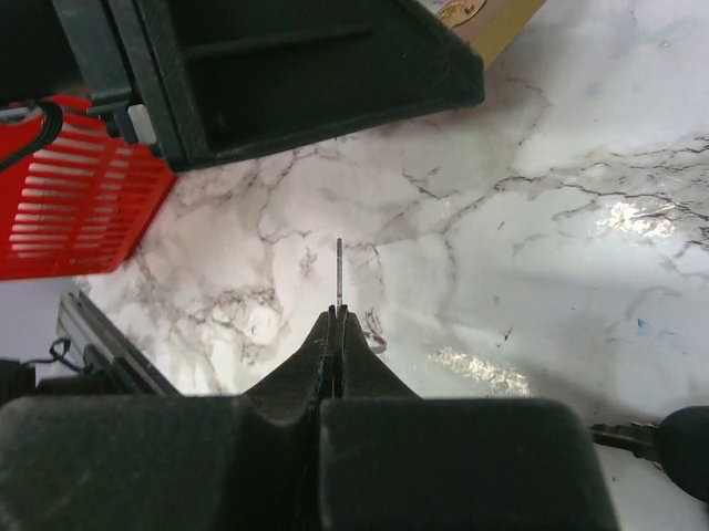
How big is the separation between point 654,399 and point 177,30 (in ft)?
0.533

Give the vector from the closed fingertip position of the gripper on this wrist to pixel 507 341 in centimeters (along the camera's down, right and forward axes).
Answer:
(0.9, 6.4, 1.8)

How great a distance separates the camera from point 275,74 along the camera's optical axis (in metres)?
0.106

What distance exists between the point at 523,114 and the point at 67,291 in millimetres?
734

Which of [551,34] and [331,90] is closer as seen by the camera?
[331,90]

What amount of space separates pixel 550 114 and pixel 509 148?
0.019m

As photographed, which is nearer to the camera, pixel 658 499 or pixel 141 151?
pixel 658 499

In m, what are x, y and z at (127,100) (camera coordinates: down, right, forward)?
(-0.040, -0.055, 0.102)

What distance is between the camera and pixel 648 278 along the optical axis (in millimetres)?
135

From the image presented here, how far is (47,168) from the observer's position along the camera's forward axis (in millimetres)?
318

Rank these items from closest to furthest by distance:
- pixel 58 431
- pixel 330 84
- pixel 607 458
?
pixel 58 431 → pixel 330 84 → pixel 607 458

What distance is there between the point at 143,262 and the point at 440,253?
363mm

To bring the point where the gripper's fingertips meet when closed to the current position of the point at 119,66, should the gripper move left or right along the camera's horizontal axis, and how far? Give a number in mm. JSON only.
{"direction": "left", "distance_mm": 51}

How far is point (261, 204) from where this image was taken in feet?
0.966

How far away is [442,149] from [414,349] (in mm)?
90

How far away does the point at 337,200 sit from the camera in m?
0.241

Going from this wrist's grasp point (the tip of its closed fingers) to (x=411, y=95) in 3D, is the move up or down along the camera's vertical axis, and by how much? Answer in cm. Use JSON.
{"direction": "up", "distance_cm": 6.6}

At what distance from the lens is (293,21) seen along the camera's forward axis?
0.102m

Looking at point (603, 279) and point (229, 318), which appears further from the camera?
point (229, 318)

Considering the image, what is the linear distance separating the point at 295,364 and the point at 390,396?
0.093 ft

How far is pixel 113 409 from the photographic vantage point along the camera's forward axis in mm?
34

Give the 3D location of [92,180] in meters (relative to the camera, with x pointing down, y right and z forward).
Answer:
(-0.070, -0.214, 0.348)

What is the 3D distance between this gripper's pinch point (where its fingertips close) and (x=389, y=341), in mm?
65

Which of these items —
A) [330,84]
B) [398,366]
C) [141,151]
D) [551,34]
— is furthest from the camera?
[141,151]

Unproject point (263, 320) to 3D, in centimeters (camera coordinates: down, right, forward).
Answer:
(3.4, -6.2, 28.6)

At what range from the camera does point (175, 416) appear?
1.33 inches

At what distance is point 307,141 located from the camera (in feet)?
0.356
